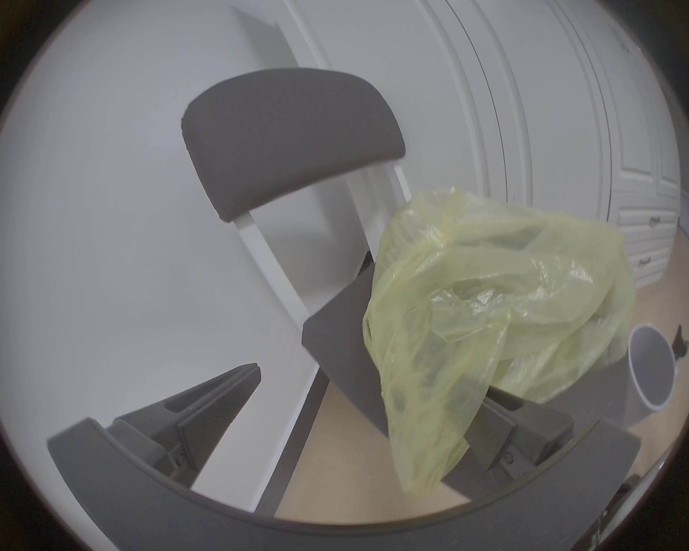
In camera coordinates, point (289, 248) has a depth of 55.5 cm.
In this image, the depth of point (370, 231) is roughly 53.1 cm.
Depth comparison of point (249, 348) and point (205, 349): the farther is point (249, 348).
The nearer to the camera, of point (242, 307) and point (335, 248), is point (242, 307).
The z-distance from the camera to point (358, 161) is 26.9 cm.
